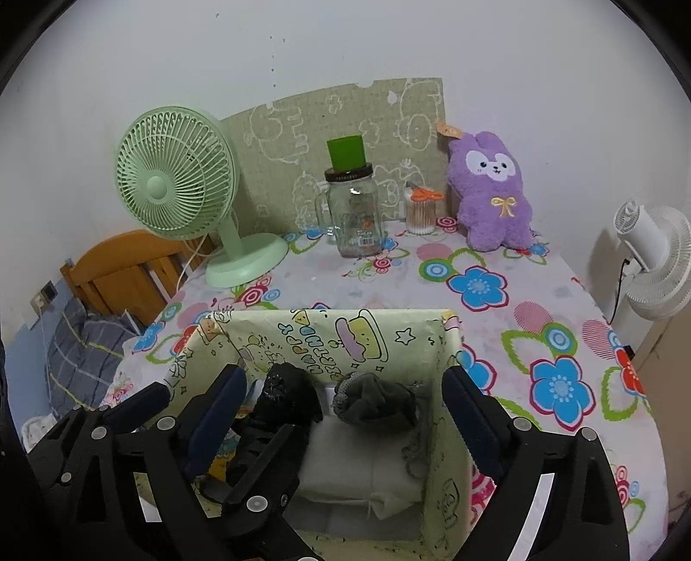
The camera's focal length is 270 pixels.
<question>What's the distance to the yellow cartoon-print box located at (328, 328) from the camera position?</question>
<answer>7.2 inches</answer>
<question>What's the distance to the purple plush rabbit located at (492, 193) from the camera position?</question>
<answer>13.4 inches</answer>
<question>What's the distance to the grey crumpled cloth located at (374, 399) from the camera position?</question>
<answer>5.9 inches</answer>
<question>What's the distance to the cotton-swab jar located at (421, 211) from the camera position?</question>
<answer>16.6 inches</answer>
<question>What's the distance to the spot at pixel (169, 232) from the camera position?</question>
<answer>13.3 inches</answer>
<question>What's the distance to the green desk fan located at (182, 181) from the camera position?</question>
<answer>10.9 inches</answer>
